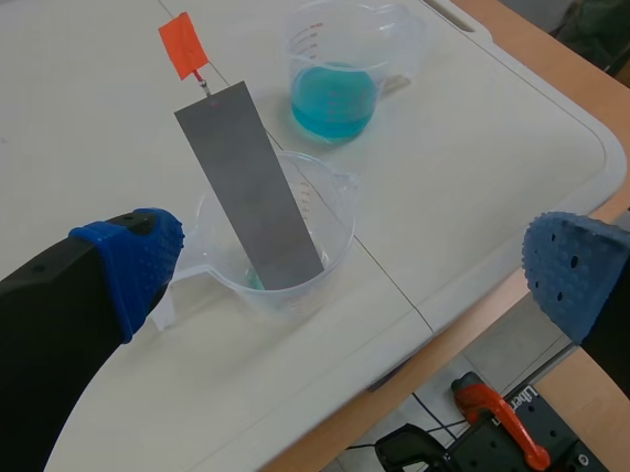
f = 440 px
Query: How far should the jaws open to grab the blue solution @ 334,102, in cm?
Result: Something like 7.4 cm.
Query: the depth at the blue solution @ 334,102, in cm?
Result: Depth: 35.9 cm.
